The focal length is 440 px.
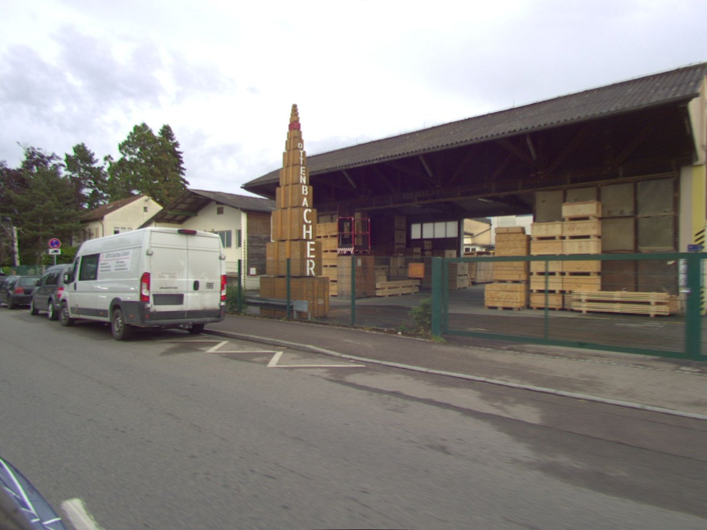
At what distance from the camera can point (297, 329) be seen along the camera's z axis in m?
10.7

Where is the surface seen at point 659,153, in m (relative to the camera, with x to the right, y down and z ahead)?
(9.54, -3.38, 13.49)

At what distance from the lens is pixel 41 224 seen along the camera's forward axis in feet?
161

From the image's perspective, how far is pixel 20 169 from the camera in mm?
56128

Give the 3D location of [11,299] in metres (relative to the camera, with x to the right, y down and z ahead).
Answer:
(-14.32, 1.41, 18.87)

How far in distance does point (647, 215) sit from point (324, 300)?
1041 cm

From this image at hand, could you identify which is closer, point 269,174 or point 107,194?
point 269,174

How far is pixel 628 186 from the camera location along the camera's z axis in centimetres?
1381

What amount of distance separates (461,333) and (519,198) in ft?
57.6

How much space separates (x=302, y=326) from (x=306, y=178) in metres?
4.95

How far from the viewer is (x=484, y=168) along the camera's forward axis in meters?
17.4

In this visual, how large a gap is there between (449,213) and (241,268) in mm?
16655

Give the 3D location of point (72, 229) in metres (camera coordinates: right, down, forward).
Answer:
(-30.37, -3.80, 48.56)

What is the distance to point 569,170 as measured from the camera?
1500 centimetres

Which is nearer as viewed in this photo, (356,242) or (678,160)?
(678,160)

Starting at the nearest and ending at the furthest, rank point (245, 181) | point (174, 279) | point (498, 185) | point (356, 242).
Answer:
point (174, 279)
point (498, 185)
point (356, 242)
point (245, 181)

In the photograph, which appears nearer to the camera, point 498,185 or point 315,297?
point 315,297

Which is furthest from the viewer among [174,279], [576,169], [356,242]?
[356,242]

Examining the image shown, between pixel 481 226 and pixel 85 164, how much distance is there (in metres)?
65.1

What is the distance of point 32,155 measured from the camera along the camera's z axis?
189ft

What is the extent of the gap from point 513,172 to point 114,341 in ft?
46.7

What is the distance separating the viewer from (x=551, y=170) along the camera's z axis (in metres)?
15.4

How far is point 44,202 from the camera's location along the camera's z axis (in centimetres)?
4844
